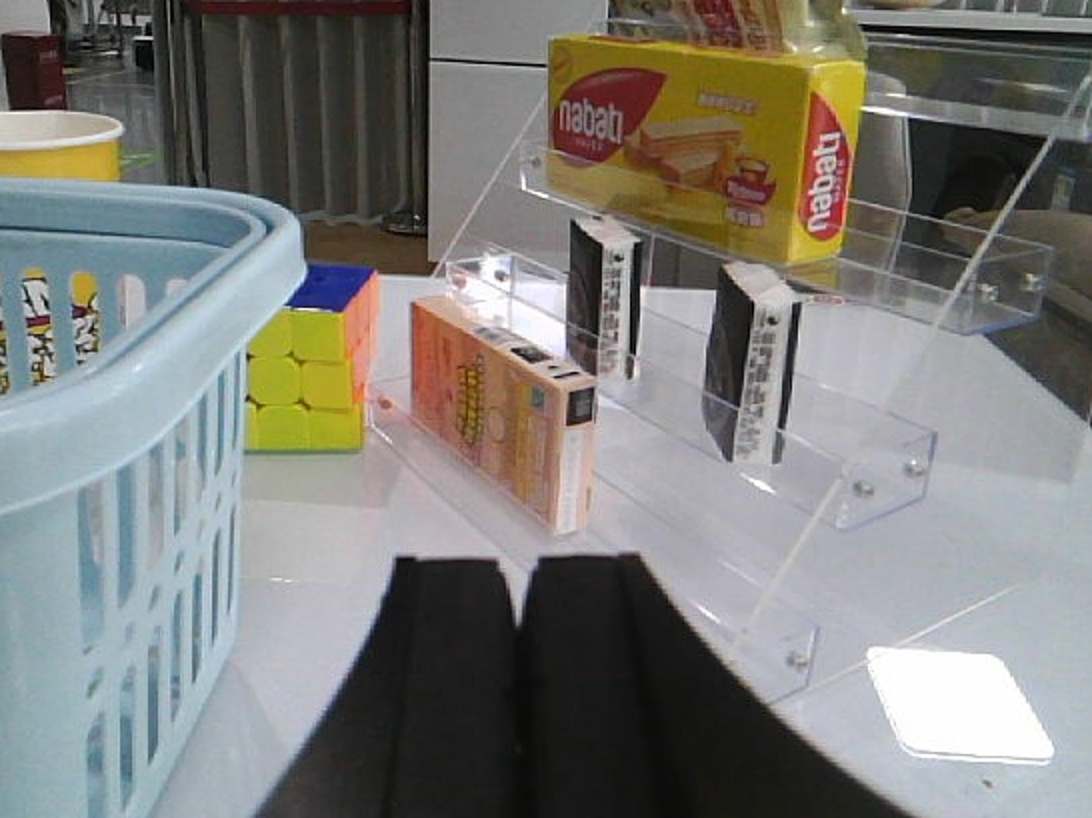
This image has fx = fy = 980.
Q1. For a two-finger grasp, how wide is the yellow nabati box at column 697, row 117? A rough figure will do.
A1. 91 mm.

Q2. Tell me the distance between the tissue at column 751, row 363 and the yellow nabati box at column 697, row 117. A rough figure will do.
A2. 140 mm.

Q3. In this picture, how far from the camera is the orange carton at column 503, row 413? A rough figure will do.
A3. 514 mm.

